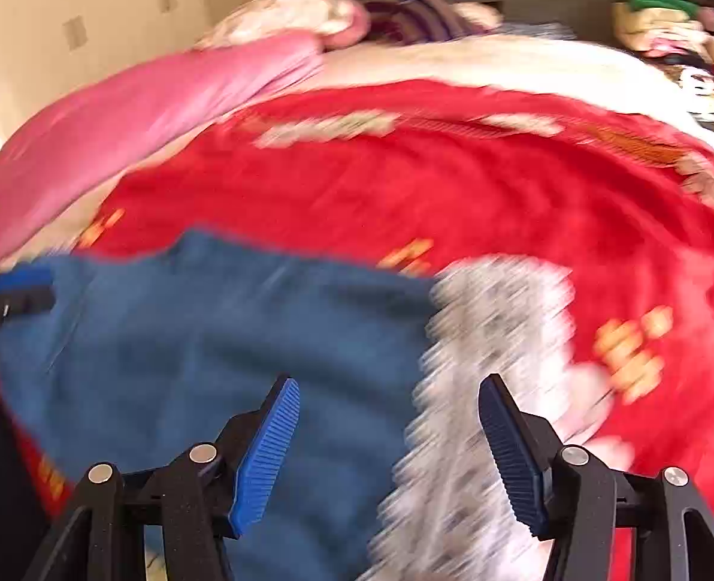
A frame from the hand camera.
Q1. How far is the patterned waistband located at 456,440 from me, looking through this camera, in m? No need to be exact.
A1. 0.15 m

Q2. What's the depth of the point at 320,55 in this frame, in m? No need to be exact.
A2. 0.96 m

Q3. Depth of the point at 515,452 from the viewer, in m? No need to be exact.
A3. 0.08 m

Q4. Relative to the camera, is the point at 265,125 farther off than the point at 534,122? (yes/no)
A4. yes

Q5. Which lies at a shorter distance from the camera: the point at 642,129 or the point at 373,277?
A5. the point at 373,277

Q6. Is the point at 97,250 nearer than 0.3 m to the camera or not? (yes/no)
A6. no

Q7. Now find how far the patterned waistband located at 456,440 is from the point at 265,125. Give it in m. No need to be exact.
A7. 0.56 m

